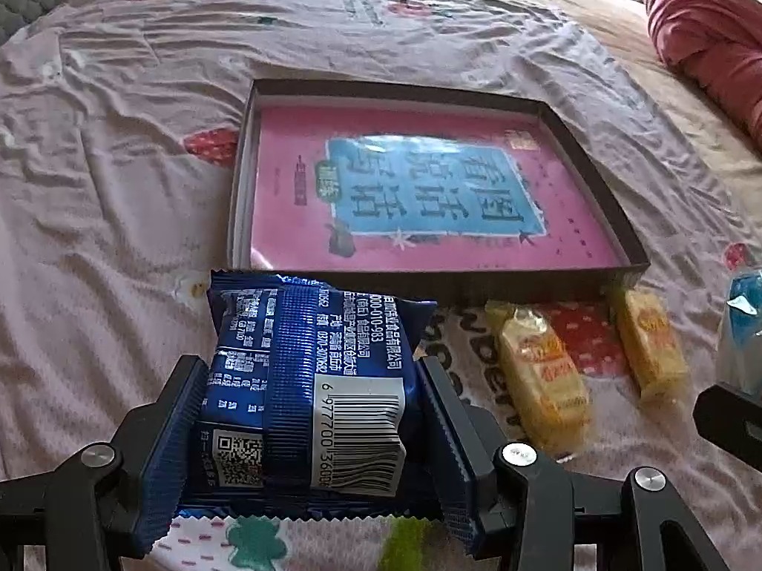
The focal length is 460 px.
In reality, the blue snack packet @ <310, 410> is 0.05 meters wide.
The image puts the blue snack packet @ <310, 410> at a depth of 0.10 meters.
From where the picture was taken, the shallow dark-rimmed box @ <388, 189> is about 0.35 meters away.
